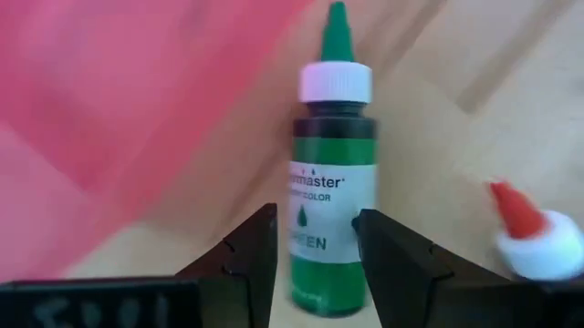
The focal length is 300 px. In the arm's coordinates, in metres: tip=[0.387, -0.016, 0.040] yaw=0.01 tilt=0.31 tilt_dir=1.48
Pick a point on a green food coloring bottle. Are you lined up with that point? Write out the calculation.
Green food coloring bottle: at (330, 197)
Where the gripper would land: (321, 218)
Error right in the image ~ 0.003 m
Error up in the image ~ 0.008 m
Image right, in the arm's axes = (cos(yaw), sin(yaw)) = (cos(0.01), sin(0.01)) = (1.000, 0.010)
Image up, in the arm's axes = (-sin(yaw), cos(yaw)) = (-0.010, 1.000)
Move = error right * image right + error up * image up = 0.003 * (1.000, 0.010) + 0.008 * (-0.010, 1.000) = (0.003, 0.008) m
New position = tip + move = (0.387, -0.016) + (0.003, 0.008) = (0.390, -0.008) m
Distance to move = sqrt(0.003**2 + 0.008**2) = 0.009 m
Lined up (within 0.02 m)? 0.009 < 0.02, so yes
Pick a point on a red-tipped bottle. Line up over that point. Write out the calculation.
Red-tipped bottle: at (531, 239)
Where the gripper would land: (321, 218)
Error right in the image ~ 0.083 m
Error up in the image ~ -0.010 m
Image right, in the arm's axes = (cos(yaw), sin(yaw)) = (cos(0.01), sin(0.01)) = (1.000, 0.010)
Image up, in the arm's axes = (-sin(yaw), cos(yaw)) = (-0.010, 1.000)
Move = error right * image right + error up * image up = 0.083 * (1.000, 0.010) + (-0.010) * (-0.010, 1.000) = (0.083, -0.009) m
New position = tip + move = (0.387, -0.016) + (0.083, -0.009) = (0.470, -0.025) m
Distance to move = sqrt(0.083**2 + (-0.009)**2) = 0.083 m
Lined up before moving (within 0.02 m)? 0.083 >= 0.02, so no
